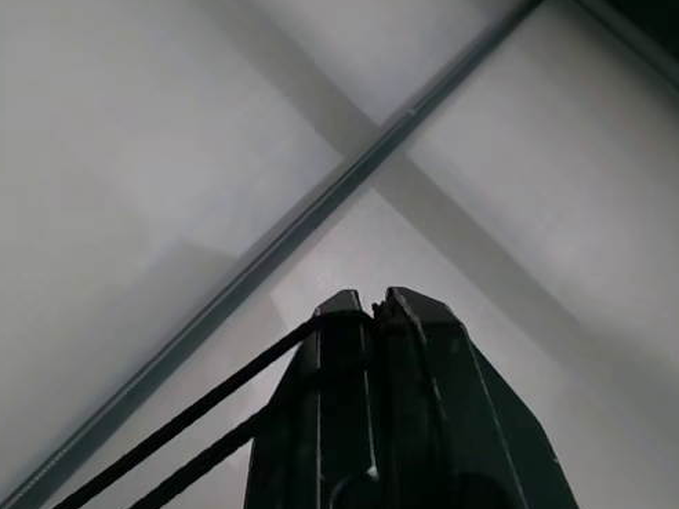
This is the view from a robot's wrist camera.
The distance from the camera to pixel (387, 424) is 2.9 in.
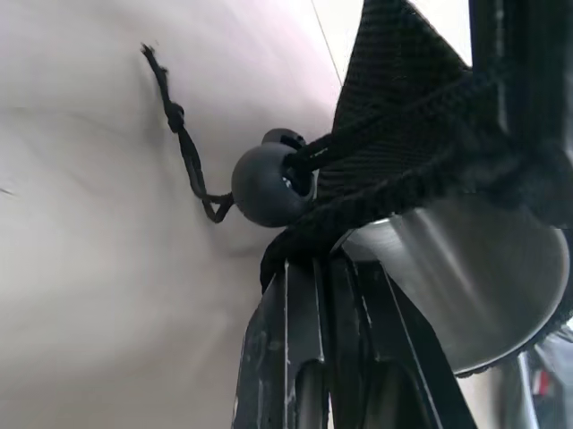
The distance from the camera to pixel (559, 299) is 3.8 in.
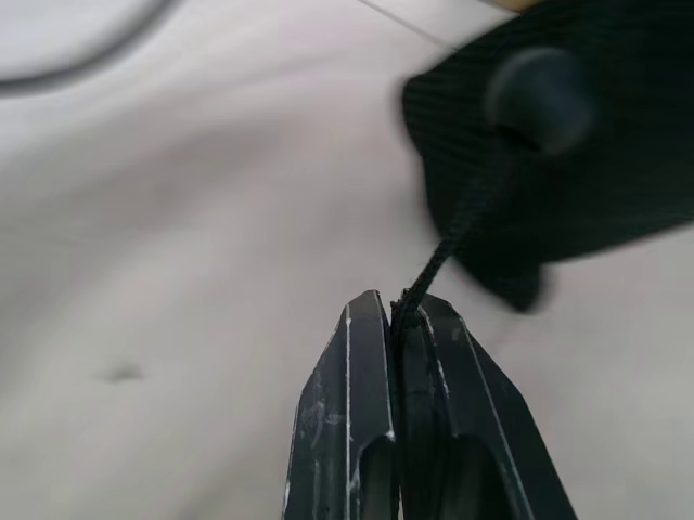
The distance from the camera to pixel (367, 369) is 2.6 in.
